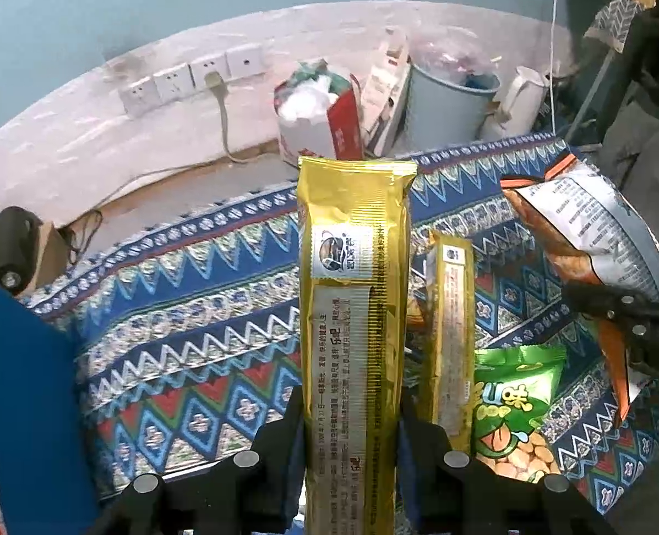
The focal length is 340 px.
> How far away from the viewer does the gold packet at pixel (353, 378) sit?
9.3 cm
> What is the depth value of point (534, 341)?
25.9 cm
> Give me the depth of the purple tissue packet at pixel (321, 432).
There isn't a purple tissue packet in this view.
> How far is point (470, 491) from where the picture was taken?
5.7 cm
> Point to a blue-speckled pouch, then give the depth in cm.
I'd need a view that shows the blue-speckled pouch, and this one doesn't.
